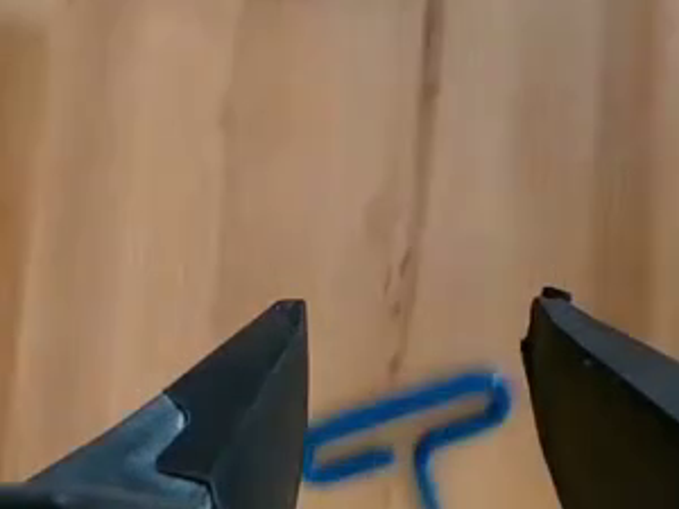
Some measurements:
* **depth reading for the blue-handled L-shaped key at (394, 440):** 34.6 cm
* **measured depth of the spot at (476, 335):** 34.9 cm
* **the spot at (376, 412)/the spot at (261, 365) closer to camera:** the spot at (261, 365)
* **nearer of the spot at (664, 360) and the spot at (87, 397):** the spot at (664, 360)
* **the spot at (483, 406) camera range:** 34.7 cm
